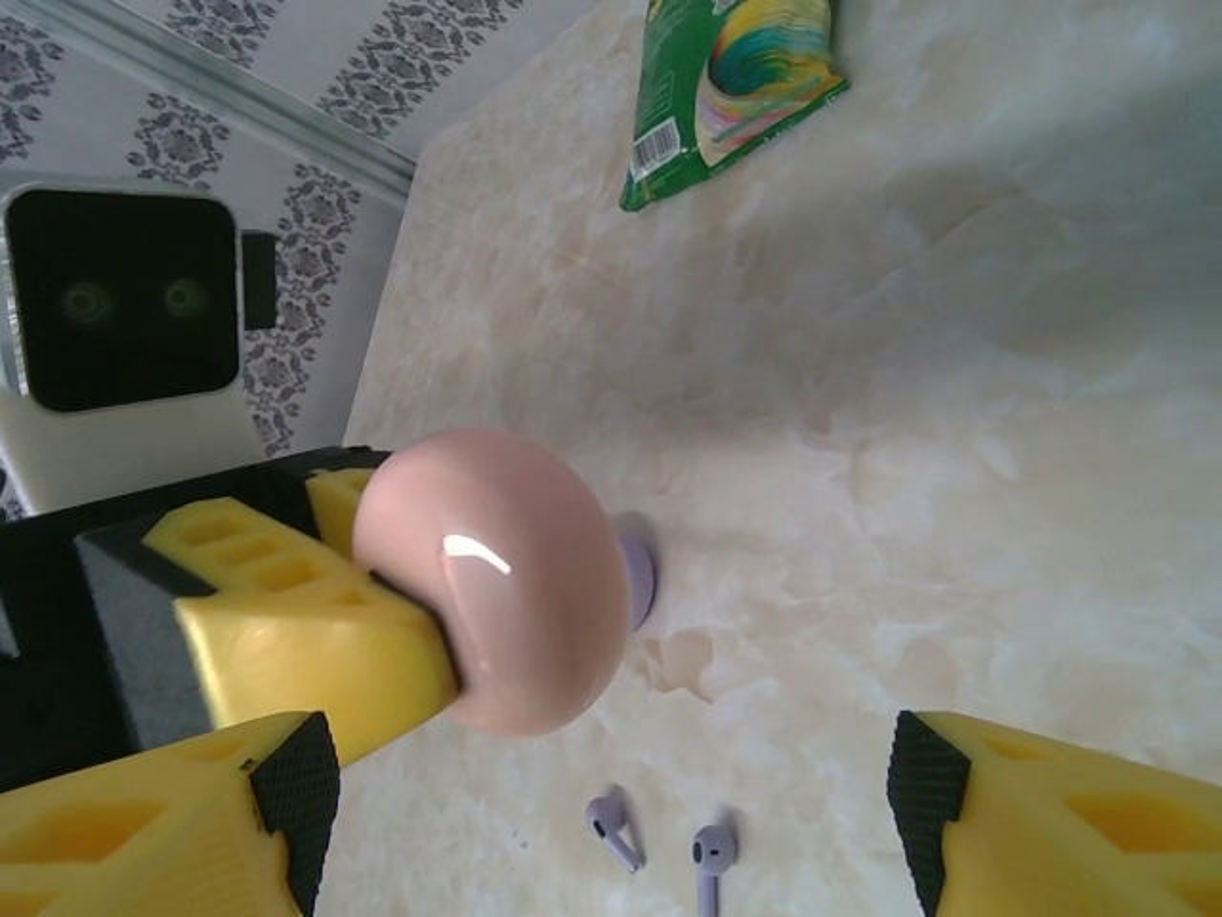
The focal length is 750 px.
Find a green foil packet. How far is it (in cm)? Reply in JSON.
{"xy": [736, 86], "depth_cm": 33.2}
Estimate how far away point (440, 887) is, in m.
0.396
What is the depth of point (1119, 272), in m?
0.209
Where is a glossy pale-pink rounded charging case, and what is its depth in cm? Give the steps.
Pixel: (499, 583)
Edges: (420, 442), (588, 706)
Size in the image = √((588 - 420)² + (706 - 442)²) = 313 px
Real size ≈ 4.6 cm
Distance from the camera = focal length · real size / size in the image = 750 · 4.6 / 313 = 11.0 cm
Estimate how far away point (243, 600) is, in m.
0.111
